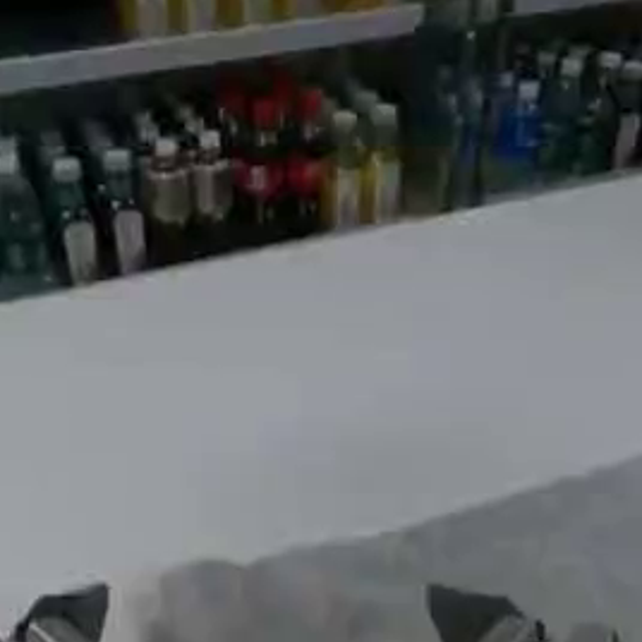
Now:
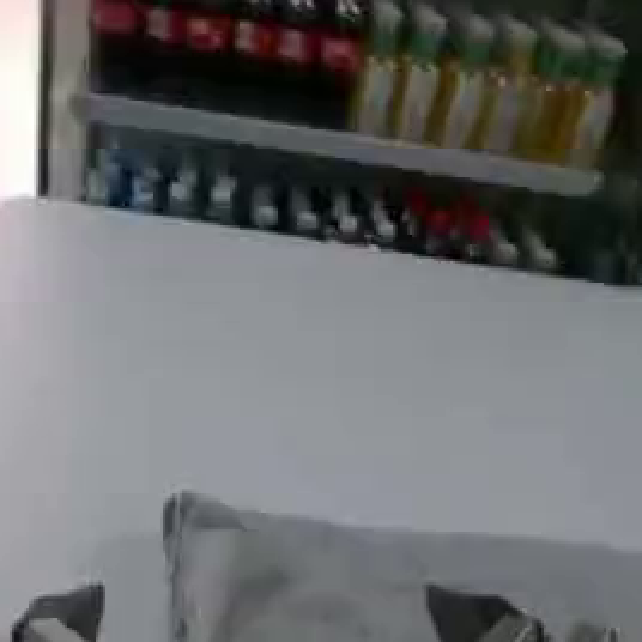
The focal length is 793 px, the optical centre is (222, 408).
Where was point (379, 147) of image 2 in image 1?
[166, 48]
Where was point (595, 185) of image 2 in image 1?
[418, 18]
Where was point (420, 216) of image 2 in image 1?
[240, 112]
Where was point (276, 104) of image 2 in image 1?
[31, 29]
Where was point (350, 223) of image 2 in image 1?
[167, 146]
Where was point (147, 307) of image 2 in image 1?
[84, 532]
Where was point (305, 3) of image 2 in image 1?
out of view
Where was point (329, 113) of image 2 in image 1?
[98, 22]
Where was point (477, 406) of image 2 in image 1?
out of view
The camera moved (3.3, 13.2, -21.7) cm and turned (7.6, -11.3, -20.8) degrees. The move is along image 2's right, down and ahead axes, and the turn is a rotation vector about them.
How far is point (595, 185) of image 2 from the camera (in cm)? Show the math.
In image 1: (418, 18)
Lens distortion: small
Corrected for the turn = (418, 18) rotated by (-7.6, 11.3, 20.8) degrees = (693, 237)
Disparity in x = 693 - 595 = 98 px
Pixels from centre = 693 - 222 = 471 px
Depth = (focal length × move right - pixels from centre × move ahead) / disparity = (793 × 3.3 - 471 × (-21.7)) / 98 = (2616.9 - (-10220.7)) / 98 = 12837.6 / 98 = 131.0 cm
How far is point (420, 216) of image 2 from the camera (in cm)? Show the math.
In image 1: (240, 112)
Lens distortion: small
Corrected for the turn = (240, 112) rotated by (-7.6, 11.3, 20.8) degrees = (479, 270)
Disparity in x = 479 - 420 = 59 px
Pixels from centre = 479 - 222 = 257 px
Depth = (focal length × move right - pixels from centre × move ahead) / disparity = (793 × 3.3 - 257 × (-21.7)) / 59 = (2616.9 - (-5576.9)) / 59 = 8193.8 / 59 = 138.9 cm
